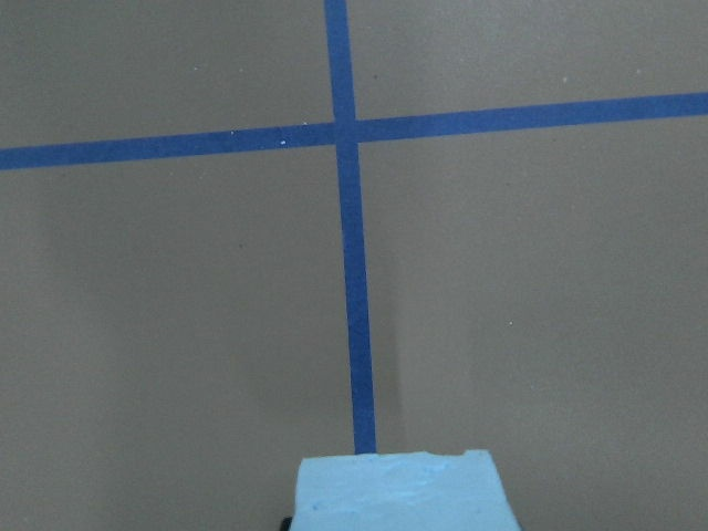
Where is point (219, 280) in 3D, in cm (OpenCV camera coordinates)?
(-6.1, 0.8, 23.3)

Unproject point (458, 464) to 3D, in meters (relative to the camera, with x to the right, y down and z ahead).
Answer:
(0.033, 0.064, 0.162)

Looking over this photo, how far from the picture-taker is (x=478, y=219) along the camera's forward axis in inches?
8.98

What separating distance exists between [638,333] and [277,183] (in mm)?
176

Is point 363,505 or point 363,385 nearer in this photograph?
point 363,505

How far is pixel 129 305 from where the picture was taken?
0.23 metres

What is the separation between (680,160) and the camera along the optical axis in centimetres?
22.5

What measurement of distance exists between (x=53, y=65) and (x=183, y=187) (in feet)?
0.27

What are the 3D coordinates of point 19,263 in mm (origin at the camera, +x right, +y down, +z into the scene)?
(-155, 0, 235)

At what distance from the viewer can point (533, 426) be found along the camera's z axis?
0.757ft

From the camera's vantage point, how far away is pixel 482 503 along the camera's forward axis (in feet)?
0.47

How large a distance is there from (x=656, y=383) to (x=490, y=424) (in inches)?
3.01

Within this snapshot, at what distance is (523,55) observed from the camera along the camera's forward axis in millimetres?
225

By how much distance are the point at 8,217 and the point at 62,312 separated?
50mm

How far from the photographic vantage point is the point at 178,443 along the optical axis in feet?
0.78

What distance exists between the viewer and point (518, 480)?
0.23m

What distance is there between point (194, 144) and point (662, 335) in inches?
8.94

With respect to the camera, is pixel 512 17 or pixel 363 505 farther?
pixel 512 17

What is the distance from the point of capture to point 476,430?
0.23 m

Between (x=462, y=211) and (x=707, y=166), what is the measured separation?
0.11 meters

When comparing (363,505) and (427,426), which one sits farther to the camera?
(427,426)
